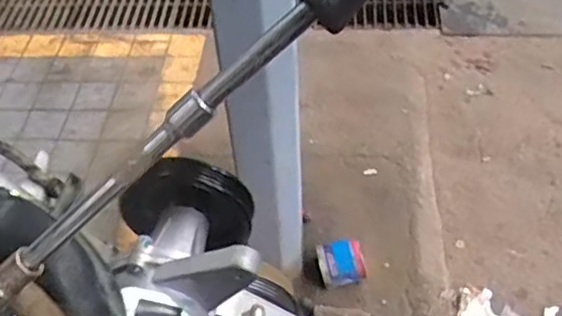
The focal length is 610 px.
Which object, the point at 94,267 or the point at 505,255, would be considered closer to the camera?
the point at 94,267

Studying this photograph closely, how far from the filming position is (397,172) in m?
1.97

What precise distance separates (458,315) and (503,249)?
10.95 inches

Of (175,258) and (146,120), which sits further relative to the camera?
(146,120)

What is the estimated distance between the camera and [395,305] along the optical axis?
167.6 cm

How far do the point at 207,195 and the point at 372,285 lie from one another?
1311 mm

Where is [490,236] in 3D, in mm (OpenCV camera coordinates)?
(622, 233, 1841)

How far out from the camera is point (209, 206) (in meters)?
0.47

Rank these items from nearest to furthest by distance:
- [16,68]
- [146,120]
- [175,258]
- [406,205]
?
1. [175,258]
2. [406,205]
3. [146,120]
4. [16,68]

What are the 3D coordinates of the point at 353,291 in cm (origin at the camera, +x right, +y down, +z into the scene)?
(19.7, 36.8, 168.4)

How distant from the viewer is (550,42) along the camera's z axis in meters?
2.32

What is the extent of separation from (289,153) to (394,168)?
0.51 metres

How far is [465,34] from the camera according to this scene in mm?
2480

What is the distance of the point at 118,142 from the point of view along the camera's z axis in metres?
2.17

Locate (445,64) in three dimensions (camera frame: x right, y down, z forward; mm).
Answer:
(622, -355, 2341)

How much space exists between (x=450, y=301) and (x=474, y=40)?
1.16m

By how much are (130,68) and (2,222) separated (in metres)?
2.23

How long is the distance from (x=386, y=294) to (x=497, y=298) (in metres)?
0.31

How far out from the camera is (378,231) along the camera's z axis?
1.83 m

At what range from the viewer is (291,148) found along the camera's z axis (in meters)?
1.61

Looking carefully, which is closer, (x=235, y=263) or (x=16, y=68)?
(x=235, y=263)

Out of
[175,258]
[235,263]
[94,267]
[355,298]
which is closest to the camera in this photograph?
[94,267]
